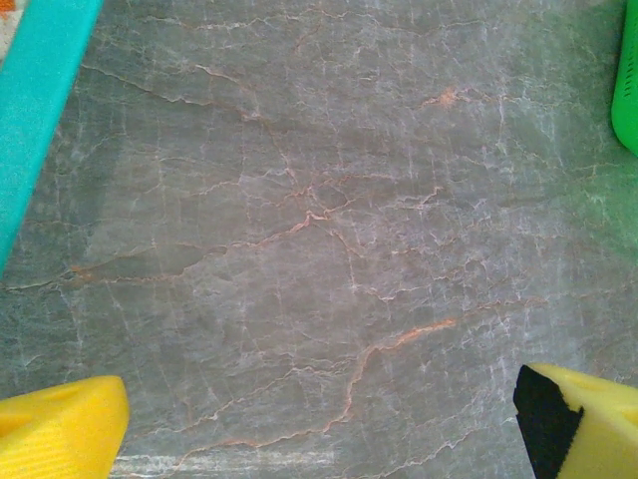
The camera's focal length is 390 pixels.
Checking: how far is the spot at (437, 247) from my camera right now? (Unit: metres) 0.281 m
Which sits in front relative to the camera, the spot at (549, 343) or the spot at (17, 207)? the spot at (17, 207)
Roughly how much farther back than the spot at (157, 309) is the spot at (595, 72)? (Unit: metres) 0.200 m
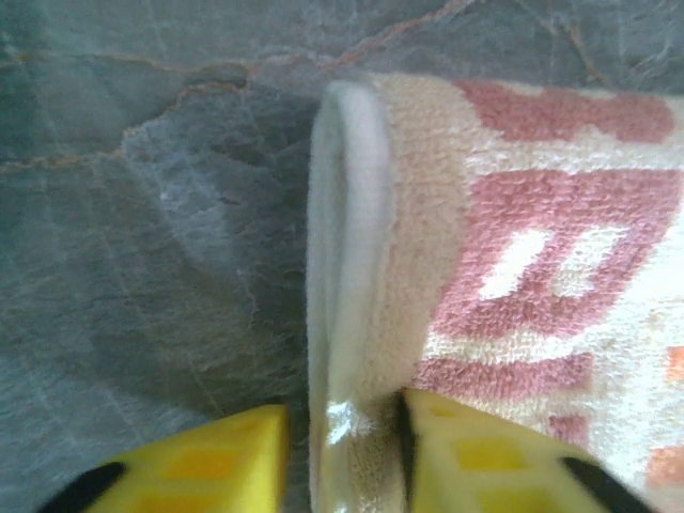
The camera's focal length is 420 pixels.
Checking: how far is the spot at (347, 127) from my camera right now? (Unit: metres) 0.075 m
